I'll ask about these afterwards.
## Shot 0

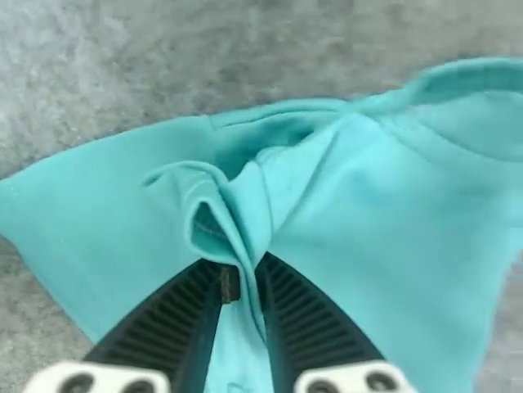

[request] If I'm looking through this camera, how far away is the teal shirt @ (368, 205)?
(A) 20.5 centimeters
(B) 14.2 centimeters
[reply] (B) 14.2 centimeters
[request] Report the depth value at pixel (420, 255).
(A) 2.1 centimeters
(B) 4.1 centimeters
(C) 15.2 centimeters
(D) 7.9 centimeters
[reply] (C) 15.2 centimeters
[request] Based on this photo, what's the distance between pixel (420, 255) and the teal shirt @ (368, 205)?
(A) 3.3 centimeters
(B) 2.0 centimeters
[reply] (A) 3.3 centimeters
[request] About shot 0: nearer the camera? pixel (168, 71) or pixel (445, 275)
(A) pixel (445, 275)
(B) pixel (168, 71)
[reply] (B) pixel (168, 71)
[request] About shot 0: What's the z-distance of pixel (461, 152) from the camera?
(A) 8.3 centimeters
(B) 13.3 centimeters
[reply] (B) 13.3 centimeters
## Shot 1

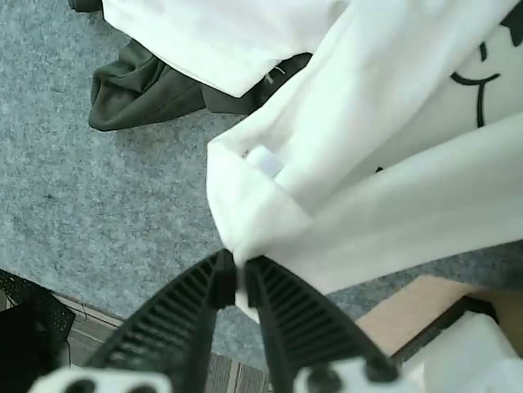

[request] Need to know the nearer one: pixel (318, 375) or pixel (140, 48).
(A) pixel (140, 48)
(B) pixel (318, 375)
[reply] (B) pixel (318, 375)
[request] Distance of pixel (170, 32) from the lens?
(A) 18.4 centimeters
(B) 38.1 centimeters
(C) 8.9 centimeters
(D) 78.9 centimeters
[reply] (A) 18.4 centimeters
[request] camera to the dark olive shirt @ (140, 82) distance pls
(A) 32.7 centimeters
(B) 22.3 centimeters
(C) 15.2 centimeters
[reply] (B) 22.3 centimeters
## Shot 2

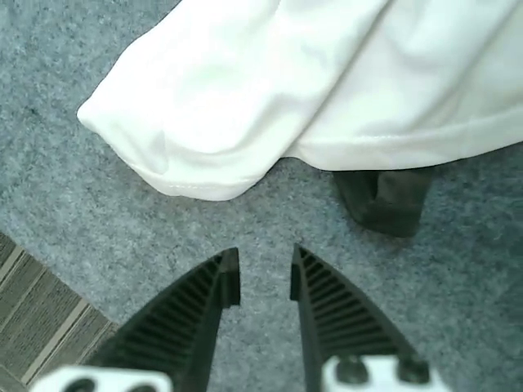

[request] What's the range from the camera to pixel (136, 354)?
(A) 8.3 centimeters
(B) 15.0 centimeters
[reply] (A) 8.3 centimeters
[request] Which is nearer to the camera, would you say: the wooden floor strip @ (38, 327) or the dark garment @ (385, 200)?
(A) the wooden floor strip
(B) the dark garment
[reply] (B) the dark garment
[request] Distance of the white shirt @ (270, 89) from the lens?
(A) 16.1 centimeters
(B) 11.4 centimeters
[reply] (A) 16.1 centimeters
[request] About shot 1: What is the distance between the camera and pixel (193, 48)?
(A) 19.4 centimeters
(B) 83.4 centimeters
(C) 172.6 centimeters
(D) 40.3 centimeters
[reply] (A) 19.4 centimeters
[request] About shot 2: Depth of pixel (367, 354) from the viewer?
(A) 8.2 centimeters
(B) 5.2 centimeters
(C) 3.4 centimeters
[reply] (A) 8.2 centimeters
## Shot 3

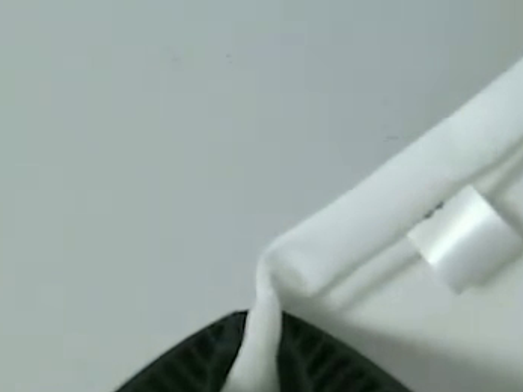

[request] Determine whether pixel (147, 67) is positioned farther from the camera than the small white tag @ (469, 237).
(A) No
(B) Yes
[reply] (B) Yes
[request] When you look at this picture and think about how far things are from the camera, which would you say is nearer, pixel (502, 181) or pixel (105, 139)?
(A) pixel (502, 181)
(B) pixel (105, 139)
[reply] (A) pixel (502, 181)
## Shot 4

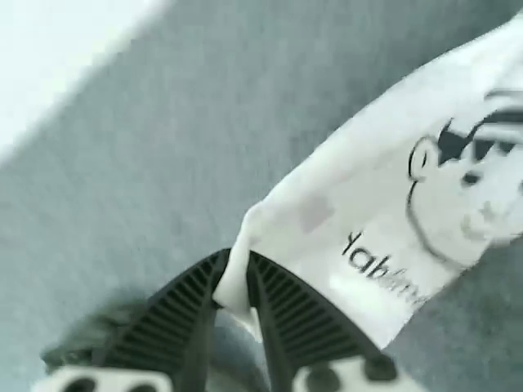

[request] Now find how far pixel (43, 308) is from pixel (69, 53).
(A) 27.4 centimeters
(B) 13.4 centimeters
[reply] (A) 27.4 centimeters
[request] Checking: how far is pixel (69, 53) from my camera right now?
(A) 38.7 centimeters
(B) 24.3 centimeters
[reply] (A) 38.7 centimeters
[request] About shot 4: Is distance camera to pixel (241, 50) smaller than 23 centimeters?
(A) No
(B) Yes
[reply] (A) No
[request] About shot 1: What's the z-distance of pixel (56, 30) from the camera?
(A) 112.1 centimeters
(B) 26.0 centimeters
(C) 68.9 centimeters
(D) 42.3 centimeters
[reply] (B) 26.0 centimeters
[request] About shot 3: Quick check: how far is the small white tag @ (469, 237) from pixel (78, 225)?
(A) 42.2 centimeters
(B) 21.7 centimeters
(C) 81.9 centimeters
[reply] (B) 21.7 centimeters
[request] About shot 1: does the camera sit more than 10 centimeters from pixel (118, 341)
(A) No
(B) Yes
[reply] (A) No
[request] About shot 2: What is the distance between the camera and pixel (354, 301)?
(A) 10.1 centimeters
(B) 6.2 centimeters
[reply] (A) 10.1 centimeters
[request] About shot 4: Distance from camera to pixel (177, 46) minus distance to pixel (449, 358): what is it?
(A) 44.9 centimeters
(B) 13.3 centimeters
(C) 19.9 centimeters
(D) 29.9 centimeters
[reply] (B) 13.3 centimeters
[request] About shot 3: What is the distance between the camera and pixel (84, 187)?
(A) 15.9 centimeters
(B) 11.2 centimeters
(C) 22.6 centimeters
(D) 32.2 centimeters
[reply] (D) 32.2 centimeters
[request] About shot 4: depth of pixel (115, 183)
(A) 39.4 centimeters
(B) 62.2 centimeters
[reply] (A) 39.4 centimeters
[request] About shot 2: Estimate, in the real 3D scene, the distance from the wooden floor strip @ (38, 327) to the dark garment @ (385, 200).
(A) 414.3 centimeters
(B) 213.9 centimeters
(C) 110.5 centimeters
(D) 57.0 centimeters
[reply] (C) 110.5 centimeters
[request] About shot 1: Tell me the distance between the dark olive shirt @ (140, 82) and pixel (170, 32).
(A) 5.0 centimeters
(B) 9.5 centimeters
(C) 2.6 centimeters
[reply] (A) 5.0 centimeters
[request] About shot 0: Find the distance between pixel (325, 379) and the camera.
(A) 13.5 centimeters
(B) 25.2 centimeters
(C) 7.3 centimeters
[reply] (C) 7.3 centimeters
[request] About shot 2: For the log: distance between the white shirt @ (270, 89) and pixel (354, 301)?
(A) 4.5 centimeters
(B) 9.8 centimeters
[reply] (B) 9.8 centimeters
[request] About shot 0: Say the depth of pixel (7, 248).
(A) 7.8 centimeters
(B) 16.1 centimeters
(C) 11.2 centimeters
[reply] (B) 16.1 centimeters
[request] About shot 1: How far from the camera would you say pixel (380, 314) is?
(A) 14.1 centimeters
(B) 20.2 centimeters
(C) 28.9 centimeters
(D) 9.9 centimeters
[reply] (B) 20.2 centimeters
